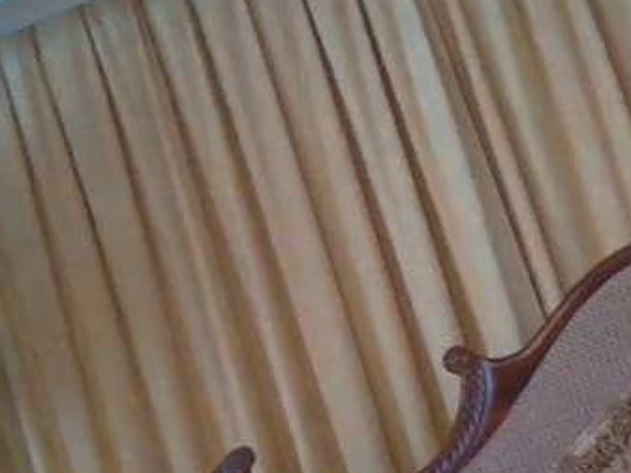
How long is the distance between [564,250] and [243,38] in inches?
45.82

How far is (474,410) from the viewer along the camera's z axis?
1.57 metres

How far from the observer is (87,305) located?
2394mm

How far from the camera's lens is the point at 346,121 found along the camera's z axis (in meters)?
2.25

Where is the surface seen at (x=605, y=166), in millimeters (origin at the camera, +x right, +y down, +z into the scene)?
(836, -204, 2086)

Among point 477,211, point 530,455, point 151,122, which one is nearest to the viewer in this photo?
point 530,455

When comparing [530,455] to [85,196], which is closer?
[530,455]

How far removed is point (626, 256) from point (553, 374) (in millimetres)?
298

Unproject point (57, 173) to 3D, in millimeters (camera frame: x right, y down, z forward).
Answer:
(-816, -193, 2462)

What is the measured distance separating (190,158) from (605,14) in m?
1.30

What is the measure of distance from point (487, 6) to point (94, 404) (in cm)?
171.3

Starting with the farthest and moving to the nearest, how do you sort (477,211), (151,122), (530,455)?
(151,122) > (477,211) > (530,455)

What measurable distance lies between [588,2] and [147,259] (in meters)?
1.53

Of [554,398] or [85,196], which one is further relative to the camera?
[85,196]

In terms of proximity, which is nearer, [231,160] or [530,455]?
[530,455]

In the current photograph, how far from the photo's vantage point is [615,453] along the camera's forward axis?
123.7 cm

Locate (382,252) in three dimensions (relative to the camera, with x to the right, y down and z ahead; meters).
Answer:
(0.199, 0.049, 2.180)

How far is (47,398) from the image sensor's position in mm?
2396

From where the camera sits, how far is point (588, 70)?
212.0 centimetres

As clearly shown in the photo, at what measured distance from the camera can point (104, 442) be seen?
2340mm

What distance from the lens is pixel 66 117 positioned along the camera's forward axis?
2.47 m

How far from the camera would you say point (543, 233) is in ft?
6.84

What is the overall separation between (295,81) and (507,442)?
1.29 m
